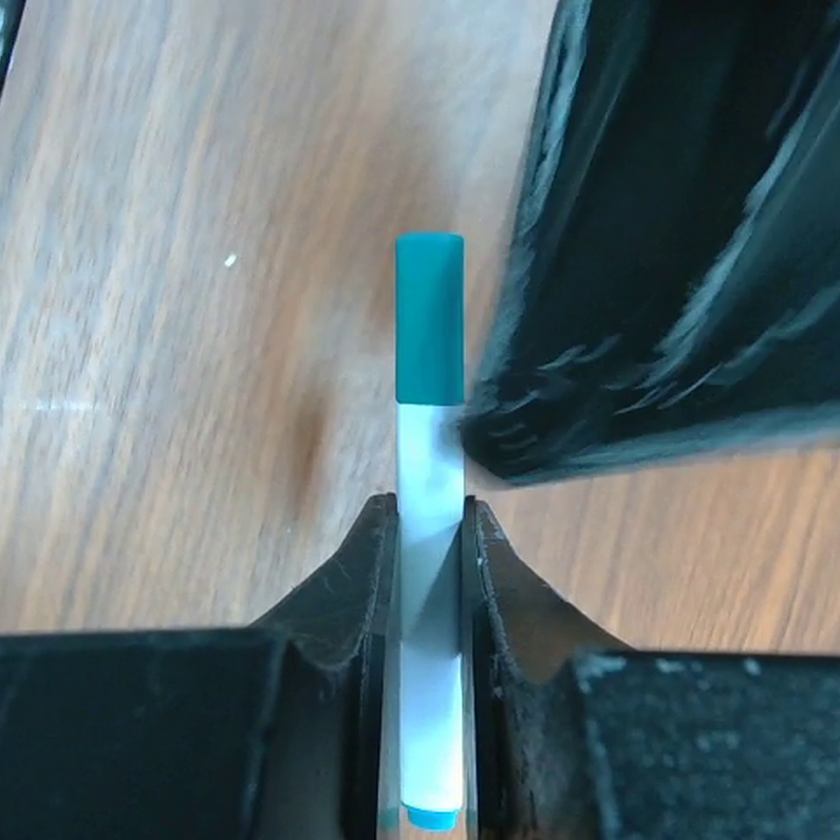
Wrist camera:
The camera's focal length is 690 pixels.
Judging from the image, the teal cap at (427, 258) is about 0.03 metres long.
